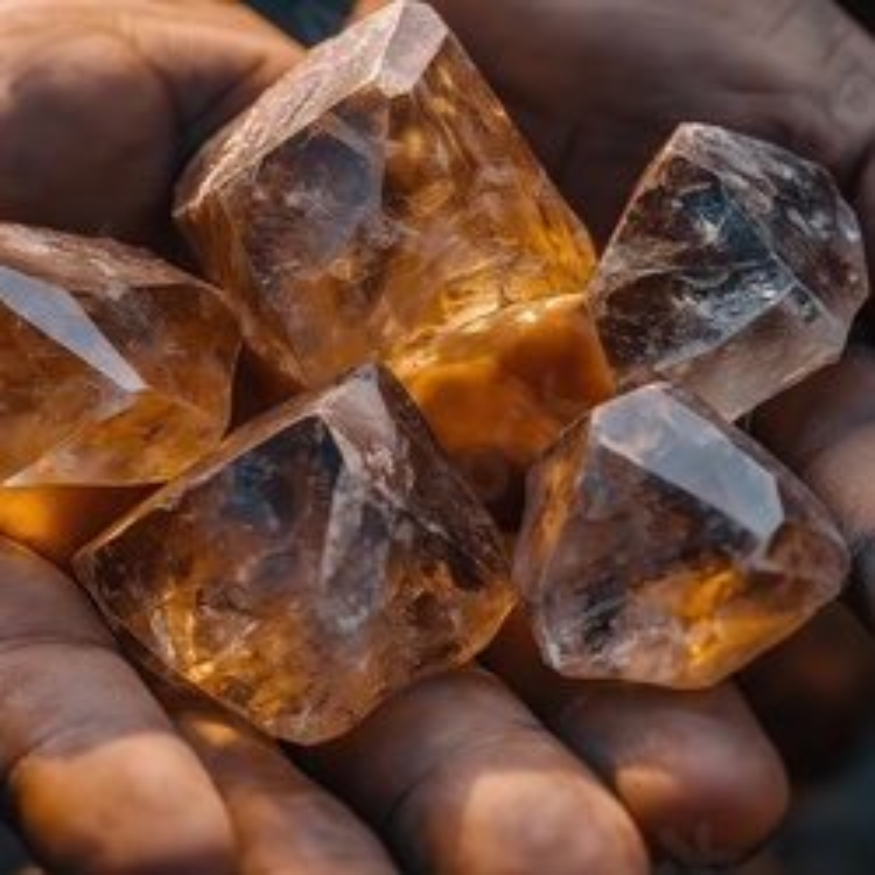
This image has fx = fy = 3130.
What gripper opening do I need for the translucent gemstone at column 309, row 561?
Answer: 4 centimeters
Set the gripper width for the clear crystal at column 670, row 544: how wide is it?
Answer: 3 centimeters
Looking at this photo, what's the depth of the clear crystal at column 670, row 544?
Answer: 33 centimeters
